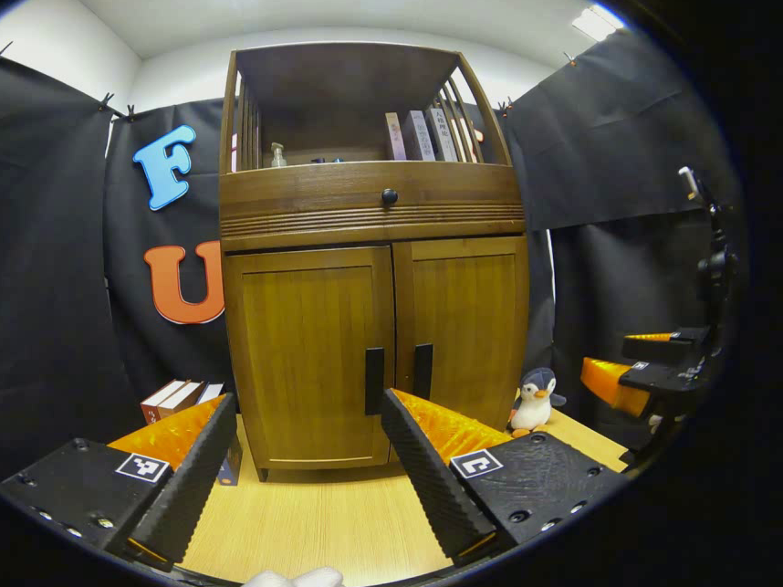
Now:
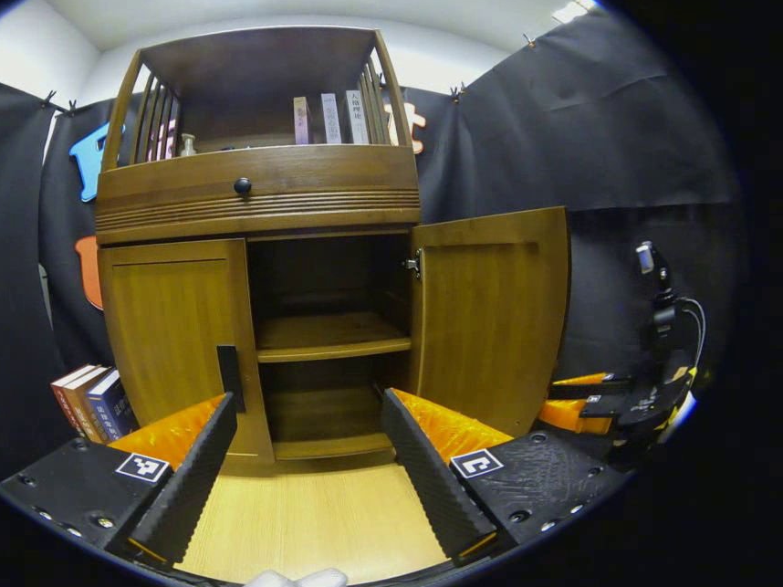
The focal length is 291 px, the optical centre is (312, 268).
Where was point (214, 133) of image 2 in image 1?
[300, 144]
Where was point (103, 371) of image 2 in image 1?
[197, 386]
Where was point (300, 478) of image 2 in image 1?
[403, 478]
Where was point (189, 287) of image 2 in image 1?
[333, 294]
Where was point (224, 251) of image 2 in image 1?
[371, 258]
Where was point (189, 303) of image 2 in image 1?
[332, 310]
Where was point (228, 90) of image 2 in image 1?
[313, 102]
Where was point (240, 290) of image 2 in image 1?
[385, 296]
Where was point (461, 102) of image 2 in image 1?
[509, 116]
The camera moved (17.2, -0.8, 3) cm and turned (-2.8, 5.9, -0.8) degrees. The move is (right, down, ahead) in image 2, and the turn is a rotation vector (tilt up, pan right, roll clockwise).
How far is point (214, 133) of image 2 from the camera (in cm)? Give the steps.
Same point in image 1: (300, 144)
Lens distortion: too large to triangulate
Depth ≈ 72.6 cm
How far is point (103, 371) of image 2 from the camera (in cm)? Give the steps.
Same point in image 1: (197, 386)
Lens distortion: too large to triangulate
Depth ≈ 51.0 cm
